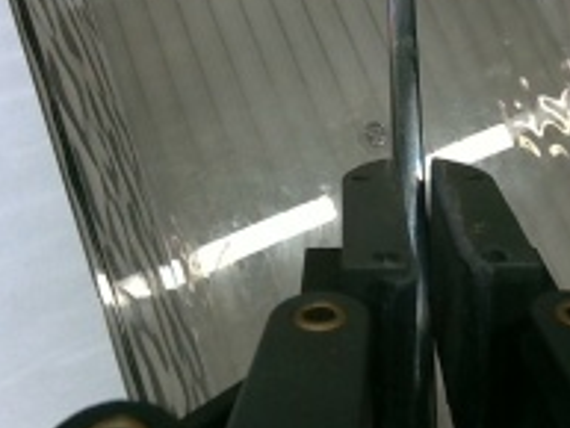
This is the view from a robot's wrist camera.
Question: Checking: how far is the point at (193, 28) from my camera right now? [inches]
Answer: 8.7 inches

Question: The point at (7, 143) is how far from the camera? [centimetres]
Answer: 21.6 centimetres

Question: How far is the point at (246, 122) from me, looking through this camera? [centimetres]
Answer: 21.1 centimetres

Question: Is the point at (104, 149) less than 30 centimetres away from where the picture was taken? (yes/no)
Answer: yes

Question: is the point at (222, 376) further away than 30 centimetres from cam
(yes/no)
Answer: no

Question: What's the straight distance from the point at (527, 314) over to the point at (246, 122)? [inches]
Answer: 6.1 inches

